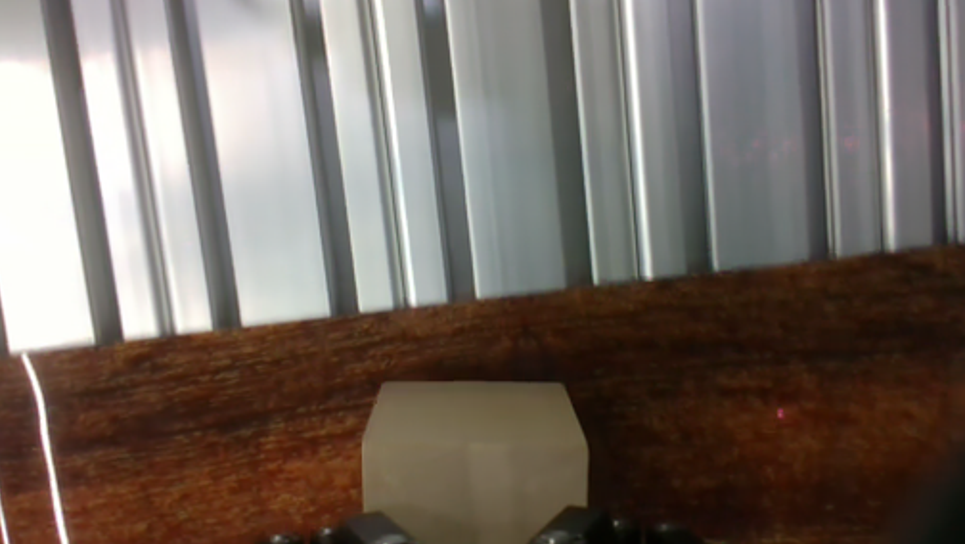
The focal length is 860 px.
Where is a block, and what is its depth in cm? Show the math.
Pixel: (473, 445)
Endpoints: (362, 470), (586, 464)
Size in the image = sqrt((586 - 362)**2 + (470 - 464)**2) = 224 px
Actual size ~ 5.0 cm
Depth = focal length * actual size / size in the image = 860 * 5.0 / 224 = 19.2 cm
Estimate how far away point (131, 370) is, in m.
0.293
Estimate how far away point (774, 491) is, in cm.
29.5
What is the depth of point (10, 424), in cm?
29.6
